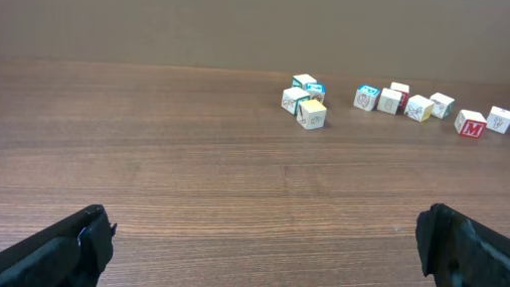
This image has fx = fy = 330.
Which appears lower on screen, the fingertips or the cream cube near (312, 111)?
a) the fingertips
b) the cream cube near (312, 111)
a) the fingertips
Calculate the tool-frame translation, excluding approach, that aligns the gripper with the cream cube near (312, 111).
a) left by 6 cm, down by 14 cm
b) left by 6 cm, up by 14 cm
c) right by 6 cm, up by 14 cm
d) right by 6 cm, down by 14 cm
d) right by 6 cm, down by 14 cm
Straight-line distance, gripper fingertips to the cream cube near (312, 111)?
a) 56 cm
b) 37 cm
b) 37 cm
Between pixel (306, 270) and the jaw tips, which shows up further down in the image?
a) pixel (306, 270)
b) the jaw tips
a) pixel (306, 270)
